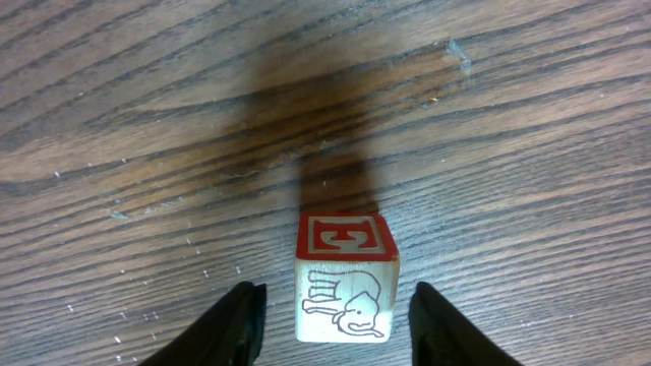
aligned with the elephant cube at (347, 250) within 1 inch?
Answer:
Yep.
depth from camera for the elephant cube
(in inches)
Answer:
3.7 inches.
